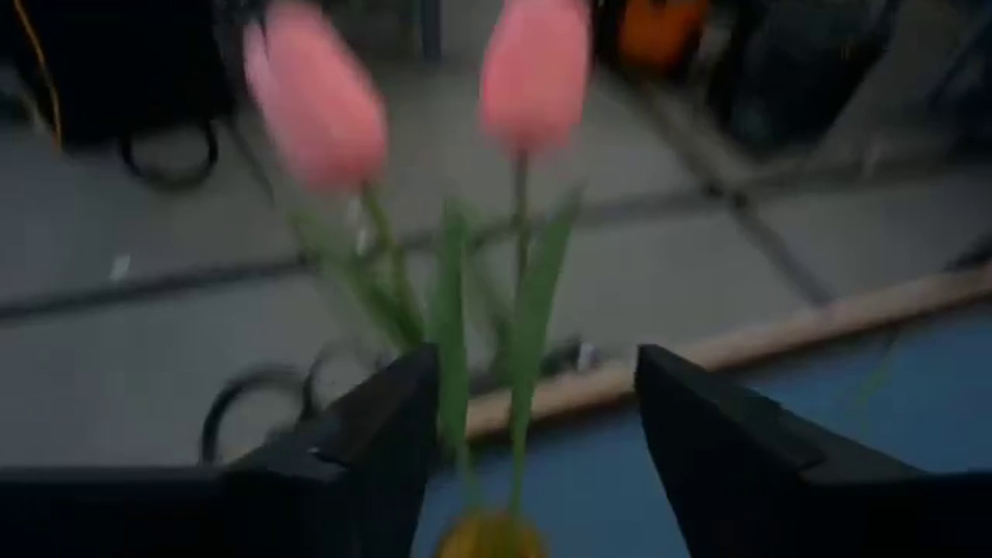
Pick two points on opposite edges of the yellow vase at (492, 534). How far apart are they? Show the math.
Actual size: about 4.6 cm
Edge pixels: (447, 534), (538, 534)
Size in pixels = 538 - 447 = 91 px
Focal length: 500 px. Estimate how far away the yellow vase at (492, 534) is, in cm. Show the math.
Distance = focal length * actual size / size in pixels = 500 * 4.6 / 91 = 25.3 cm
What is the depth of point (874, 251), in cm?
195.4
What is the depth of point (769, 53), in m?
2.15
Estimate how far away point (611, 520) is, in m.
0.36
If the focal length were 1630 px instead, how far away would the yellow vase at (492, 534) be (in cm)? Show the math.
Distance = focal length * actual size / size in pixels = 1630 * 4.6 / 91 = 82.4 cm
